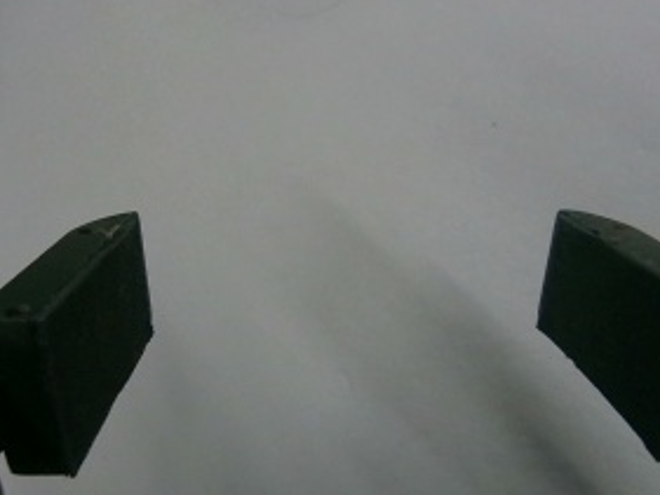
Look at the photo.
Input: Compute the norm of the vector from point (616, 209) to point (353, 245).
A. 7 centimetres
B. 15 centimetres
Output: A
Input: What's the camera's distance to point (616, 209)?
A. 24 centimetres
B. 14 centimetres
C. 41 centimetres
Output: B
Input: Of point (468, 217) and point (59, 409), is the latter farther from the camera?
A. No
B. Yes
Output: A
